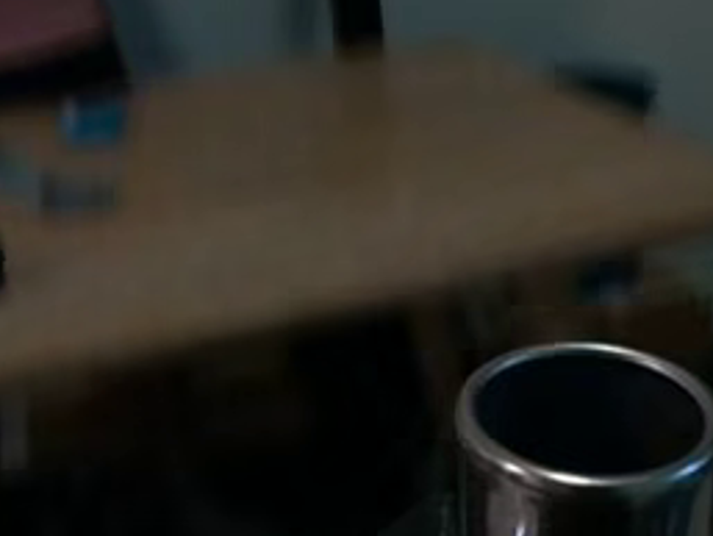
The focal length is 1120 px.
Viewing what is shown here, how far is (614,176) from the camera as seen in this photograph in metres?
0.727

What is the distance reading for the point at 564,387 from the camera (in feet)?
0.267

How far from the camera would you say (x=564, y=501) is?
0.220 ft

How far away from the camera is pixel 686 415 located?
7.6 centimetres

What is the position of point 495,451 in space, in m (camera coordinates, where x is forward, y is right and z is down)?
(0.070, 0.009, 0.012)

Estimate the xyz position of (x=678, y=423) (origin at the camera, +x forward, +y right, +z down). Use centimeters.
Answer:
(7.6, 2.3, 1.1)

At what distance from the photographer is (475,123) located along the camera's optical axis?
86.5 centimetres

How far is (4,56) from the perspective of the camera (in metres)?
1.024

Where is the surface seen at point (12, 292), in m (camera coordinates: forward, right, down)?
(0.652, -0.195, 0.016)

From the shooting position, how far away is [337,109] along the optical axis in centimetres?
93.5

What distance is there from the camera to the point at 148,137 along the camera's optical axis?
907 millimetres

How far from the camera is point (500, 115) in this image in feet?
2.865
